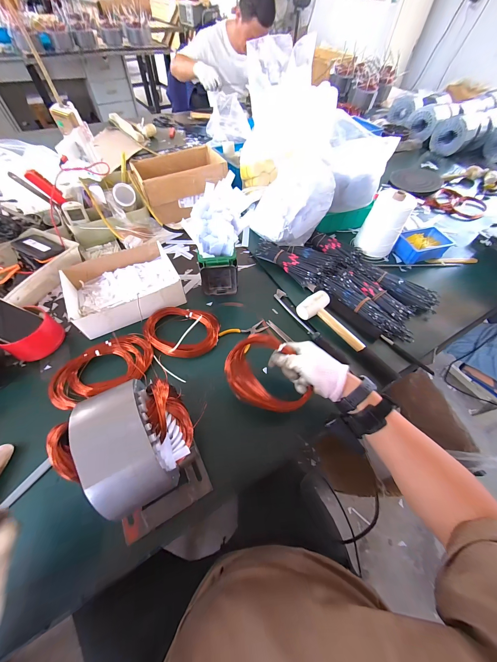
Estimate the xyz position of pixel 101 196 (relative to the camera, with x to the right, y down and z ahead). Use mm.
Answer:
(-437, -402, 707)

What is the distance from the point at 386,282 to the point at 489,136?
1604 mm

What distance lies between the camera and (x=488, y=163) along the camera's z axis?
1420mm

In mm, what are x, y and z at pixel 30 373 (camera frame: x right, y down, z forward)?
(-477, 92, 520)

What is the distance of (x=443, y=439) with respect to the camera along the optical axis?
0.902m

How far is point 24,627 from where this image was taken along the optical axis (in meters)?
0.309

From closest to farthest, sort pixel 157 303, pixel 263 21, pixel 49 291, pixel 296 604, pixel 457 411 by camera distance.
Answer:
1. pixel 296 604
2. pixel 157 303
3. pixel 49 291
4. pixel 457 411
5. pixel 263 21

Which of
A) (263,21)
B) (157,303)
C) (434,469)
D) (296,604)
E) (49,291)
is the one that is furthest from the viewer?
(263,21)

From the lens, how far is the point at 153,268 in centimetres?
64.1

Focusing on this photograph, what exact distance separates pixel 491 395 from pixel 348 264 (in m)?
0.862

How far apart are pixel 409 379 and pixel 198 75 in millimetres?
1987

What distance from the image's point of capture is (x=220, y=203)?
496 millimetres

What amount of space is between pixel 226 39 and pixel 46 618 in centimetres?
255.1

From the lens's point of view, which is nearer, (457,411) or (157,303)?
(157,303)

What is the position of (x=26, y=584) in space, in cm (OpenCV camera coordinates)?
(-30.9, 35.4, 33.1)

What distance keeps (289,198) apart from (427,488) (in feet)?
2.277

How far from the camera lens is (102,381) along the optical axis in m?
0.509

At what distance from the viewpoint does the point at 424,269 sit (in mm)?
779

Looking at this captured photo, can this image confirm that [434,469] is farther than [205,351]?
No

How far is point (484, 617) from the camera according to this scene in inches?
7.99

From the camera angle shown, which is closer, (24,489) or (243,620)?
(243,620)

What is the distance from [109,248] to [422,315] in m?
0.932

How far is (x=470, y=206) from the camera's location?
101.1 cm
